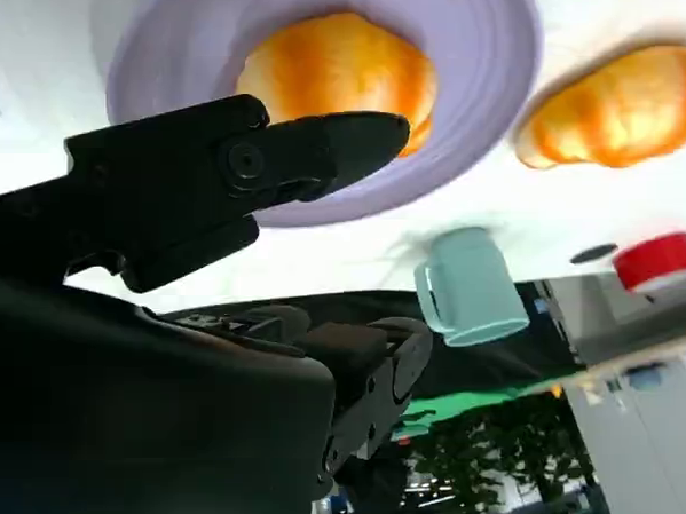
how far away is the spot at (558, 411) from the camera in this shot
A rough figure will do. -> 3.7 m
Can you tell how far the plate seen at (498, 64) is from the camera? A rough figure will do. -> 0.2 m
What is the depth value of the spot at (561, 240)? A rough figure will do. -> 0.5 m
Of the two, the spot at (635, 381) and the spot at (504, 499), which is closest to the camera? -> The spot at (635, 381)
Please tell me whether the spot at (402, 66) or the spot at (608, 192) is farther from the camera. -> The spot at (608, 192)
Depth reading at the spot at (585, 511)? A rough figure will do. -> 4.0 m
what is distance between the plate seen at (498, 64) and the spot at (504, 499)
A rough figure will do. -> 4.8 m
